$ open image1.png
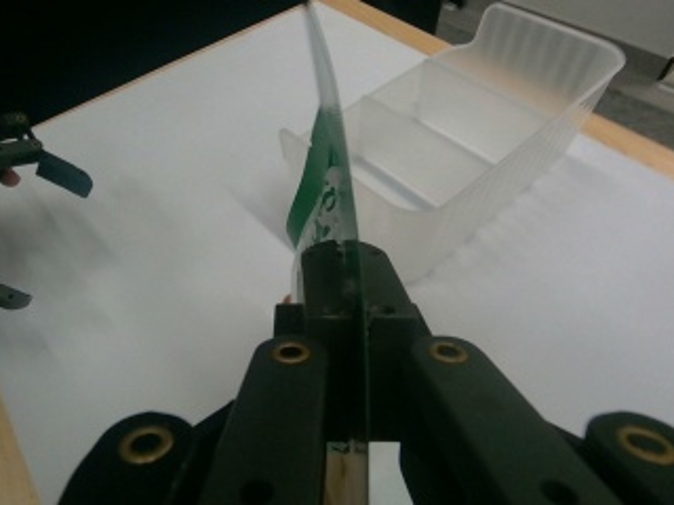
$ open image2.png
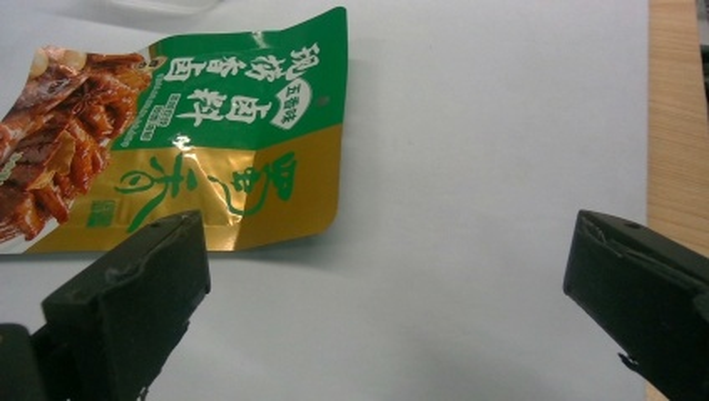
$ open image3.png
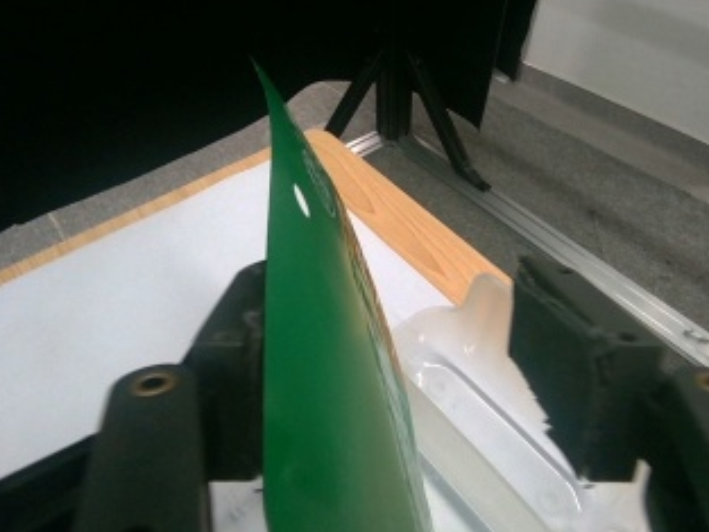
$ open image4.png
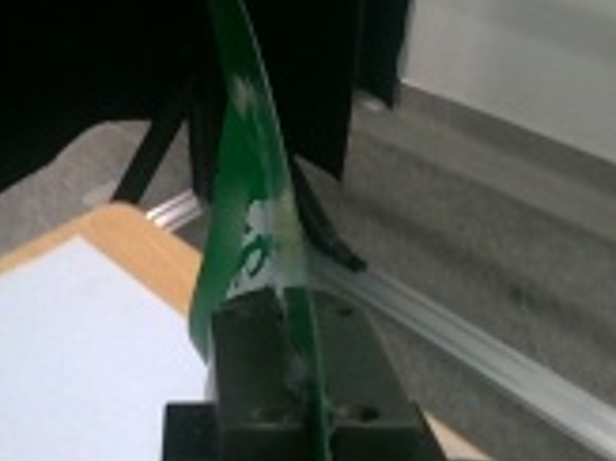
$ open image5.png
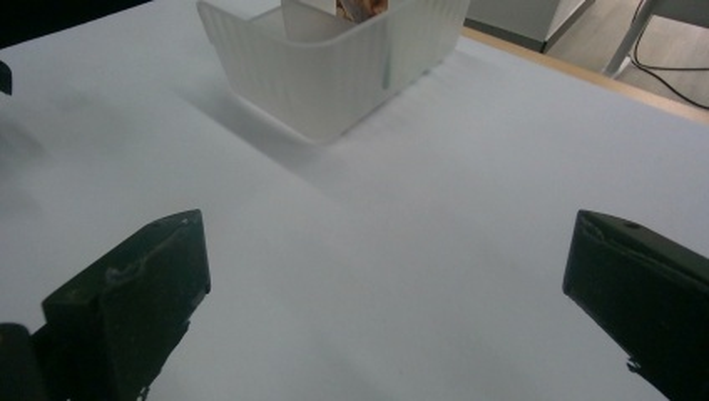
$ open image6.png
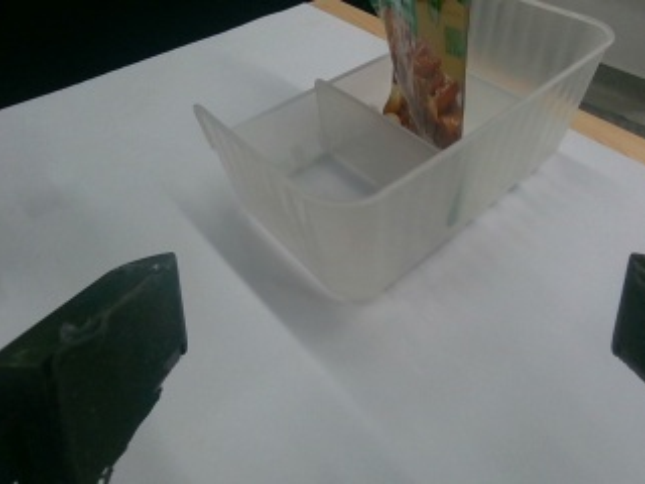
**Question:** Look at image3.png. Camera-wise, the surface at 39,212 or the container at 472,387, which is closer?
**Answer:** The container at 472,387

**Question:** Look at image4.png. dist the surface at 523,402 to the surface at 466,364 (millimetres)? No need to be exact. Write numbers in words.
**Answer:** One hundred twelve millimetres

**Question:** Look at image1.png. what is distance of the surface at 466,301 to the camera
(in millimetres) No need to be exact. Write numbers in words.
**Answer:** Three hundred thirty-one millimetres

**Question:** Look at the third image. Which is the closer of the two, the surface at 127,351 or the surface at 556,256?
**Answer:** The surface at 127,351

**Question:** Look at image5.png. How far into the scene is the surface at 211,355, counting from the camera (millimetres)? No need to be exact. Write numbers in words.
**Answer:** One hundred ninety-nine millimetres

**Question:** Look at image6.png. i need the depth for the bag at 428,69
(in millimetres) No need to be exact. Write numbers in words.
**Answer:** Two hundred thirty-three millimetres

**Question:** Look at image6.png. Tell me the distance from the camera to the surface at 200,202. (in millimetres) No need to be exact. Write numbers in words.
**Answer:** Three hundred twenty-five millimetres

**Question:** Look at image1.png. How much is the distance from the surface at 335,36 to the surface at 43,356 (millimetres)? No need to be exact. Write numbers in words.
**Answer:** Four hundred fifty-seven millimetres

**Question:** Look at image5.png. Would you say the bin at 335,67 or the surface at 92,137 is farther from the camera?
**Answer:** The surface at 92,137

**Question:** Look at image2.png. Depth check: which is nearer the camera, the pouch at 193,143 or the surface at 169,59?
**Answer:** The pouch at 193,143

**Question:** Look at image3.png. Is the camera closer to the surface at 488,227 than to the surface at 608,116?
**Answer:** Yes

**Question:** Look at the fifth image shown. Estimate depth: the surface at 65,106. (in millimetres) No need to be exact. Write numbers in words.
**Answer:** Three hundred thirty-eight millimetres

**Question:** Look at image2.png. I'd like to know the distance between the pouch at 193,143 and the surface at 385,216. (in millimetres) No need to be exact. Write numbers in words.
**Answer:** One hundred twelve millimetres

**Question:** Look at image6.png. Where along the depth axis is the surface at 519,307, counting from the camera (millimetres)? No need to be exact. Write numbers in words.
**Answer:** Two hundred forty-two millimetres

